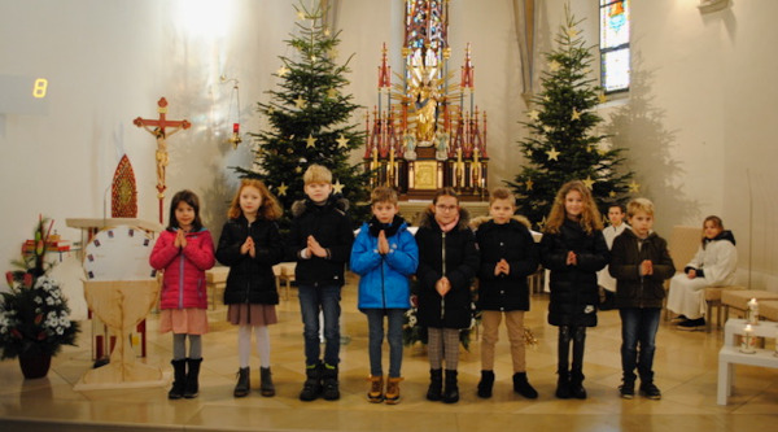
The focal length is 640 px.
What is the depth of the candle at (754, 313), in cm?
427.7
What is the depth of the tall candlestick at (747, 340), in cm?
413.7
